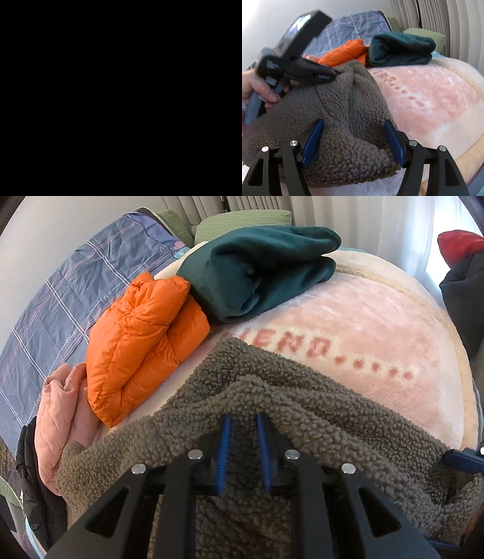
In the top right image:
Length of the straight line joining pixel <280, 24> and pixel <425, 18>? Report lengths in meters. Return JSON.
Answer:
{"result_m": 1.752}
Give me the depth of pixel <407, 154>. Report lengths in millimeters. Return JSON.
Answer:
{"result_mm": 72}
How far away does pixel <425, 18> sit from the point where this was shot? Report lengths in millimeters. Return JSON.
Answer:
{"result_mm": 763}
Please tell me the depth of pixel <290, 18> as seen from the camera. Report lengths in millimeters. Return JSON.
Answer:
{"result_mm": 909}
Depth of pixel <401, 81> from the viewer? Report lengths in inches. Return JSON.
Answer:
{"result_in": 10.5}
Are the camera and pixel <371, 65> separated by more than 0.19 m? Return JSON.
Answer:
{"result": true}
